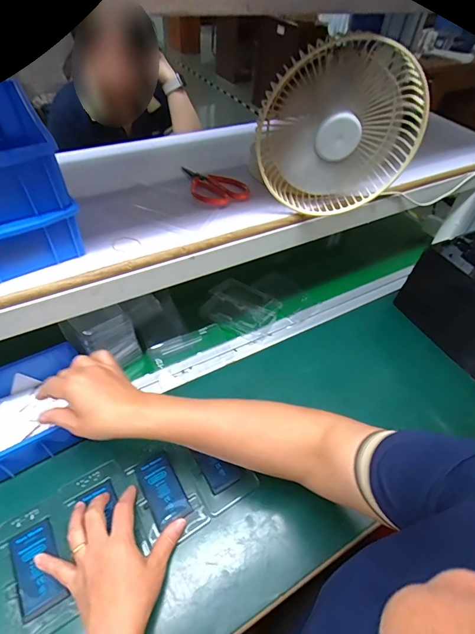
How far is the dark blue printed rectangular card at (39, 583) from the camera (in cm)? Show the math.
Edge pixels: (26, 531), (46, 611)
Actual size: about 9.1 cm
Apparent size = sqrt((46 - 26)^2 + (611 - 531)^2) = 82 px
Focal length: about 350 px
Depth = focal length * actual size / apparent size = 350 * 9.1 / 82 = 38.8 cm
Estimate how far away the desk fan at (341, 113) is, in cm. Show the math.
Edge pixels: (341, 35), (341, 213)
Actual size: about 22.6 cm
Apparent size = 213 - 35 = 178 px
Depth = focal length * actual size / apparent size = 350 * 22.6 / 178 = 44.4 cm
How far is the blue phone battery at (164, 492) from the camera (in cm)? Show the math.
Edge pixels: (147, 460), (175, 520)
Actual size: about 8.4 cm
Apparent size = sqrt((175 - 147)^2 + (520 - 460)^2) = 66 px
Depth = focal length * actual size / apparent size = 350 * 8.4 / 66 = 44.5 cm
